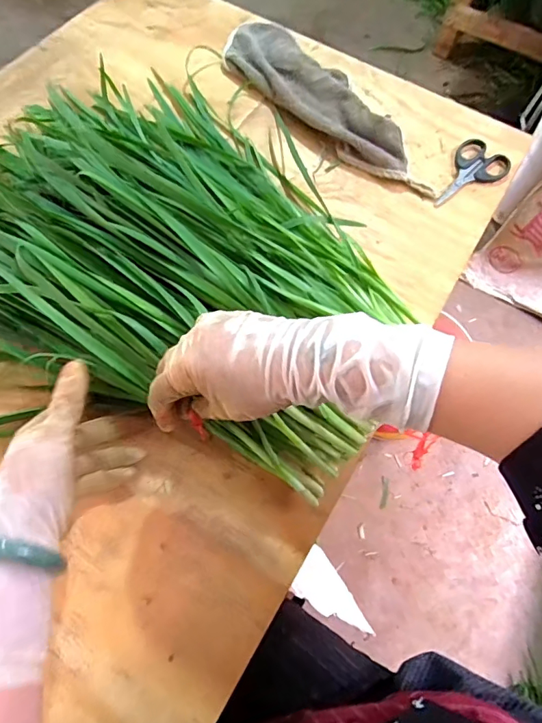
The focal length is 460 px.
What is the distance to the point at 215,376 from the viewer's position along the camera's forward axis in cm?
26.6

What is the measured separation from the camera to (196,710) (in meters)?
0.321

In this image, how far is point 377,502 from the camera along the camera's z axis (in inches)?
35.08

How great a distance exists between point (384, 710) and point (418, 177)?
511 mm

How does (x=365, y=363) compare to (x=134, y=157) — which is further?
(x=134, y=157)

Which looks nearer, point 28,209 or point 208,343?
point 208,343

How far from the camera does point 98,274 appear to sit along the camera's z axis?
0.373 meters

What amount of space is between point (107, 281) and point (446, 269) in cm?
33.9

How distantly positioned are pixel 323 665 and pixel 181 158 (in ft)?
1.639

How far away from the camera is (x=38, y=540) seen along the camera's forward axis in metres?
0.278

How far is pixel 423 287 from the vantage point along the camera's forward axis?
476 mm

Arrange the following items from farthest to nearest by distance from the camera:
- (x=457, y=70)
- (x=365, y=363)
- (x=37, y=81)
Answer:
(x=457, y=70), (x=37, y=81), (x=365, y=363)

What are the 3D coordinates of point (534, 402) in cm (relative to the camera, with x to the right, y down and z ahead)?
(12.6, 2.0, 21.9)

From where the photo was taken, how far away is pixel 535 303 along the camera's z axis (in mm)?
1115

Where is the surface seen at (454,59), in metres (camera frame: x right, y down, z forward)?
(0.613, -1.010, 1.545)

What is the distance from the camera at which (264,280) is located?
0.361 metres

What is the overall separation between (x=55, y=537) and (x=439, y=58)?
1.832 meters

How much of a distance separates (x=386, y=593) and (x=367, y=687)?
1.708 ft

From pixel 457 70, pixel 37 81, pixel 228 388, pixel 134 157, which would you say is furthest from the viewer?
pixel 457 70

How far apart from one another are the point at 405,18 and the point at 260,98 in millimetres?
1455

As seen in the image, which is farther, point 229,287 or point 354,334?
point 229,287

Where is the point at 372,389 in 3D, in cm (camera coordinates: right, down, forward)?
(5.3, 1.5, 24.3)

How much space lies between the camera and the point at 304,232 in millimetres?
439
